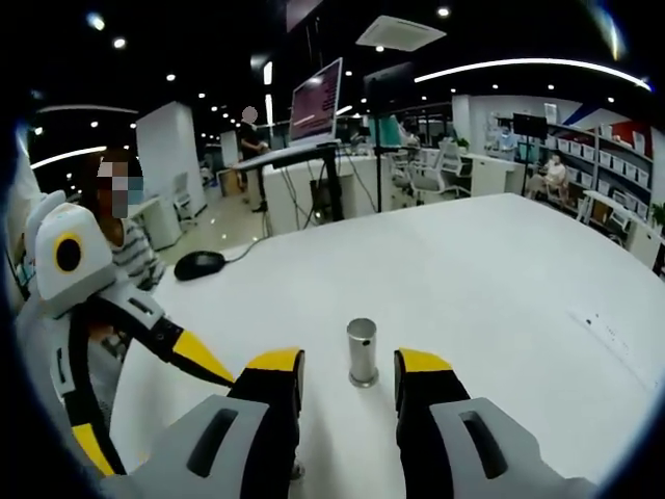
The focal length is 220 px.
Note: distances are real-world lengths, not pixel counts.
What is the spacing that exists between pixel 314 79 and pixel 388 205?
1878mm

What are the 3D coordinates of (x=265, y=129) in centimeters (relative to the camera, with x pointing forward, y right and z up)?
(462.6, -193.4, 311.9)

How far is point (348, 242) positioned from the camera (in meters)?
0.39

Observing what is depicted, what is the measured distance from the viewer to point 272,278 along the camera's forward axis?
0.31 metres

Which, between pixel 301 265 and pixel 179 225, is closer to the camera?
pixel 301 265

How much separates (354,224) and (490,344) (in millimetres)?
359

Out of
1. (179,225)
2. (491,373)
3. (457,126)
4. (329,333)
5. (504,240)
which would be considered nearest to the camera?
(491,373)

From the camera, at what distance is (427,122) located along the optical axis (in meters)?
4.89

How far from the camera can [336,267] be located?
1.059 feet

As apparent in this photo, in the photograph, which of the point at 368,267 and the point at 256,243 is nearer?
the point at 368,267

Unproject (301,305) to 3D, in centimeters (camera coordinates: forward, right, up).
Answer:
(25.6, -4.9, -6.1)

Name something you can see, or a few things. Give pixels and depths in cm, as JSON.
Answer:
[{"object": "bare metal pin", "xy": [361, 352], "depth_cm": 13.4}]

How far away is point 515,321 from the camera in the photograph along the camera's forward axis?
184mm

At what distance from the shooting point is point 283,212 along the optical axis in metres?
1.85

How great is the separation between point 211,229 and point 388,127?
284.8cm

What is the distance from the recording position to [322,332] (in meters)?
0.22

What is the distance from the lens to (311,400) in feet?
0.48

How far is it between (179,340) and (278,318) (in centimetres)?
13.8
